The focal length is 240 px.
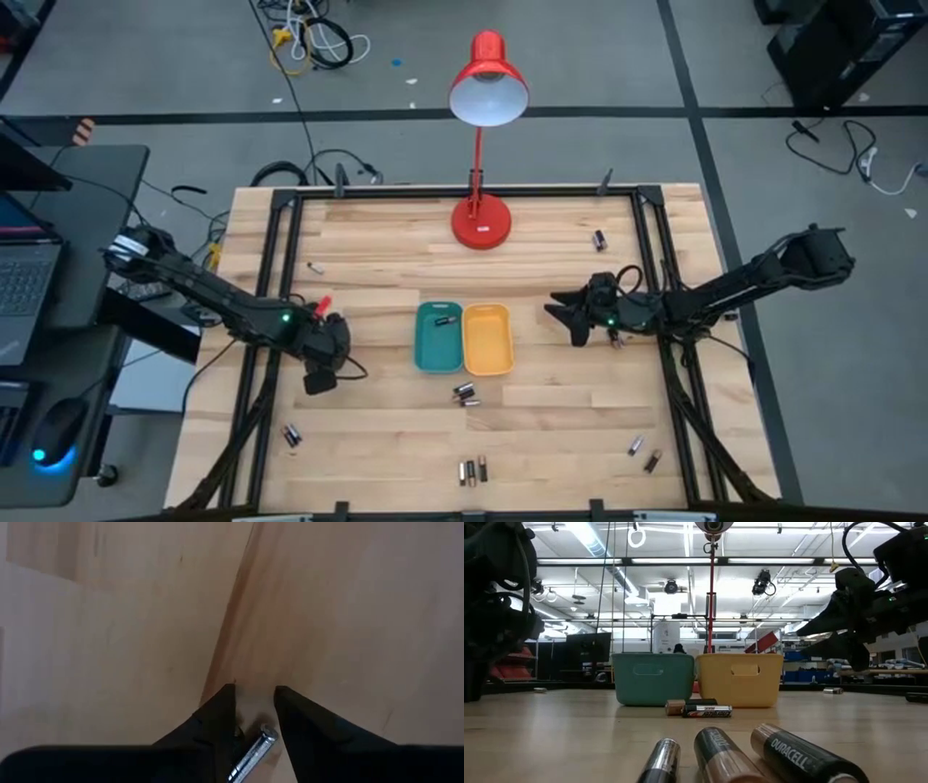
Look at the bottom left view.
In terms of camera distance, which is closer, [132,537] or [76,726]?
[132,537]

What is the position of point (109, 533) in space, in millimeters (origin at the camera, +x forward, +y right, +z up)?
(87, -47, 46)

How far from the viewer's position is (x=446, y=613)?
0.317 feet

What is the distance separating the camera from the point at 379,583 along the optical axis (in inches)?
3.66

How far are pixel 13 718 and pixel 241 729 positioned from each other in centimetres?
10.7

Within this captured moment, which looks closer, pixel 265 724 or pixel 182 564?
pixel 182 564

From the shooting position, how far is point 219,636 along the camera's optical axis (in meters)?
0.10

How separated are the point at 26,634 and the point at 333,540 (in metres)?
0.13

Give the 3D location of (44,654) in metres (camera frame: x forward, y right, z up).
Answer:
(0.101, -0.082, 0.000)

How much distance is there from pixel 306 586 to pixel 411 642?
0.05 metres

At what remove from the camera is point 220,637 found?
0.10m

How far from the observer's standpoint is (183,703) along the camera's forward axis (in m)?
0.11

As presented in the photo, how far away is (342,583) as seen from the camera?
3.66 inches

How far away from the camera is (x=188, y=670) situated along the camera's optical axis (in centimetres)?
10.3

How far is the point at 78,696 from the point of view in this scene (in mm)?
107

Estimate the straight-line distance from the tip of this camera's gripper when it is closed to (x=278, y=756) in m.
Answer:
0.03

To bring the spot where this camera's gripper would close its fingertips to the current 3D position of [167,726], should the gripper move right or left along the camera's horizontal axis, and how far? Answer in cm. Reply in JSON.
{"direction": "left", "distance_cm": 4.1}

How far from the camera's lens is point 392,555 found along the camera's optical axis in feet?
0.29

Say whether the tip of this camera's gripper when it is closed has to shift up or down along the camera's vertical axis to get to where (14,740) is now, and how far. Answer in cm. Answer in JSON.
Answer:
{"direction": "down", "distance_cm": 2.3}

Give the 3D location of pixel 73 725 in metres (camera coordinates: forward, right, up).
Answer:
(0.111, -0.076, -0.034)

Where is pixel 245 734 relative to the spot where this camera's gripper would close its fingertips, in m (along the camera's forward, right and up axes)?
(0.003, -0.004, -0.019)

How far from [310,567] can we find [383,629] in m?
0.04

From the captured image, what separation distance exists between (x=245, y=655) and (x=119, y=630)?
0.177 ft

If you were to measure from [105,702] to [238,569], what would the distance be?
0.08 meters
